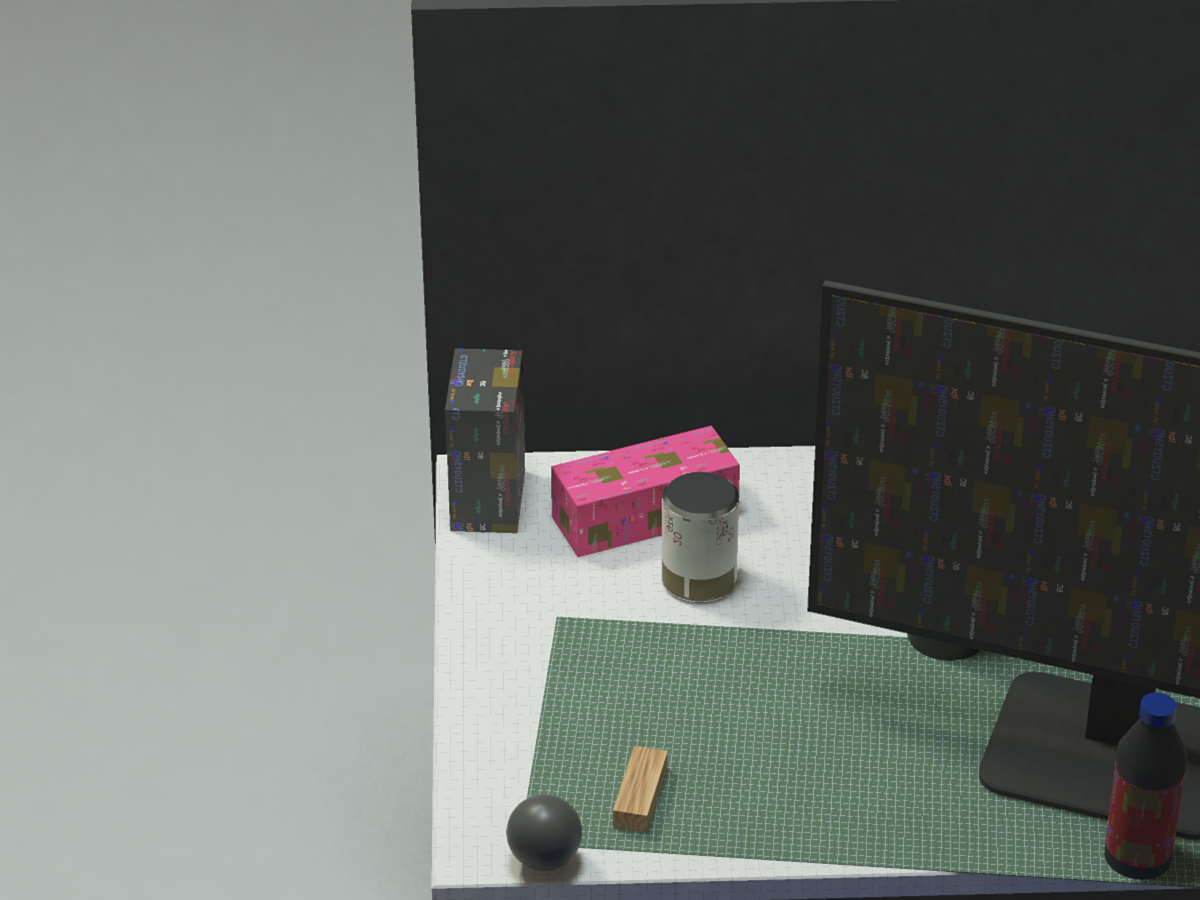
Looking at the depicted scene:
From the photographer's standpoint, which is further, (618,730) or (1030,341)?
(618,730)

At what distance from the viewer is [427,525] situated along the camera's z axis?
15.084 ft

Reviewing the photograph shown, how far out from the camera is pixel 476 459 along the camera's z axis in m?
3.090

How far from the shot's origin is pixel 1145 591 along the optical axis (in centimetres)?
274.9

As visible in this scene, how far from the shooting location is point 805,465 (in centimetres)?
323.2

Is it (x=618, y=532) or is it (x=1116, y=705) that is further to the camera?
(x=618, y=532)

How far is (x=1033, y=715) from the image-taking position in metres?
2.909

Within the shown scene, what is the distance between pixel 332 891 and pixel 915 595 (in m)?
1.386

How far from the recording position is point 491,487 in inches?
122.45

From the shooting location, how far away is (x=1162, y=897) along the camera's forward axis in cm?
383.4

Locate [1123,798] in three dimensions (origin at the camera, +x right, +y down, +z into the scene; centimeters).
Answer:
(45.1, 30.0, 270.9)

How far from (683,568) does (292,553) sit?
5.263 ft

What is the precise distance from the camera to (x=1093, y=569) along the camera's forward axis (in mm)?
2755

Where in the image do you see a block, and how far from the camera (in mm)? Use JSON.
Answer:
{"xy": [640, 789], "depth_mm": 2815}

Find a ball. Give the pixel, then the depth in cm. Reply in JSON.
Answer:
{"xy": [544, 832], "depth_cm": 272.1}

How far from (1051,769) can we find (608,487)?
0.534 m

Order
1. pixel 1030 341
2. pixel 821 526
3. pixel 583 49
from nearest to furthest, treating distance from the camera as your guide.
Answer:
pixel 1030 341, pixel 821 526, pixel 583 49

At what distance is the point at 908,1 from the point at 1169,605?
0.689 metres

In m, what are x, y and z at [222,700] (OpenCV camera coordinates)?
(-0.515, 0.342, 4.292)
